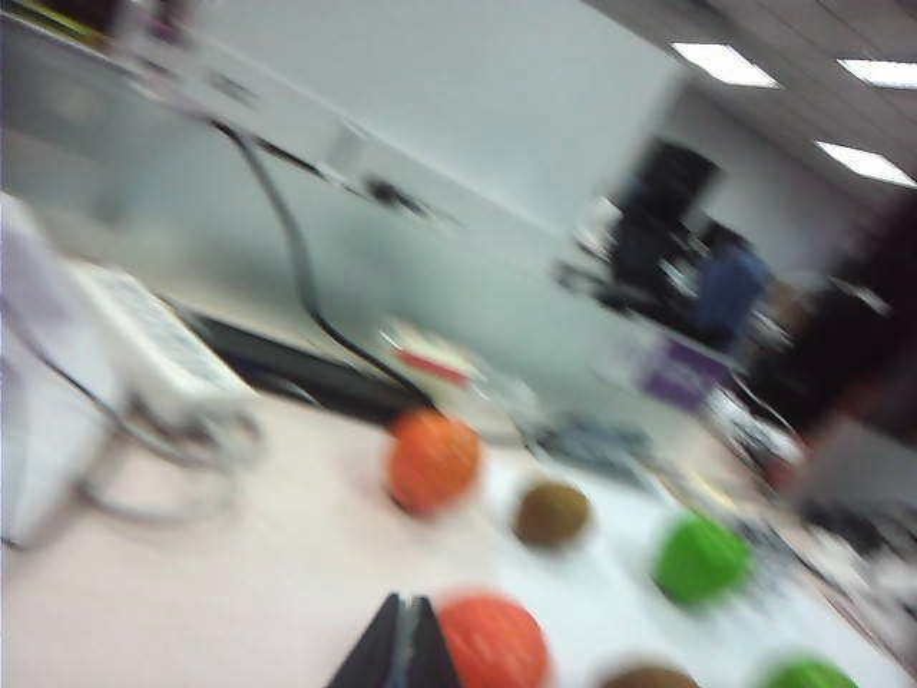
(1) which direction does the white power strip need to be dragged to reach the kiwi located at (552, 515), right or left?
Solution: right
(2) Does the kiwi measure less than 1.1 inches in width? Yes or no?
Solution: no
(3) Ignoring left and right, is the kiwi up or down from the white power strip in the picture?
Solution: down
